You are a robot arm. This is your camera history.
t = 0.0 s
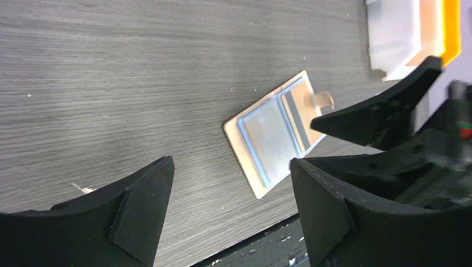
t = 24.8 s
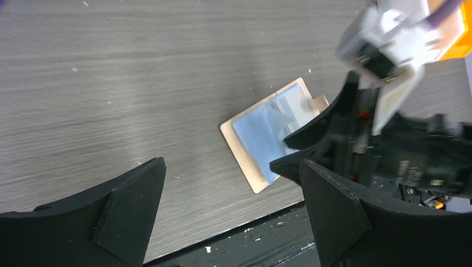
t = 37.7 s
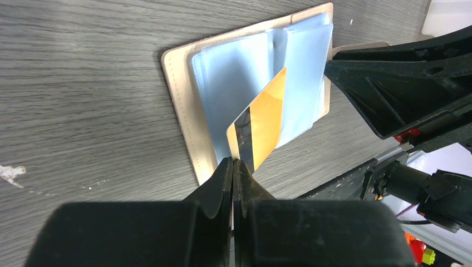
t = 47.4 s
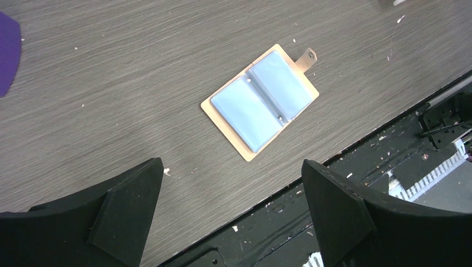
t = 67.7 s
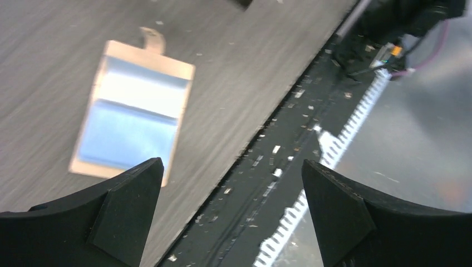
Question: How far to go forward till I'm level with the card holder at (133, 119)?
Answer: Around 11.0 centimetres

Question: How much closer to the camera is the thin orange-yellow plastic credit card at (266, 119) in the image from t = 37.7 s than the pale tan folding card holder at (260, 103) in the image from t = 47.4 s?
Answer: 18.2 centimetres

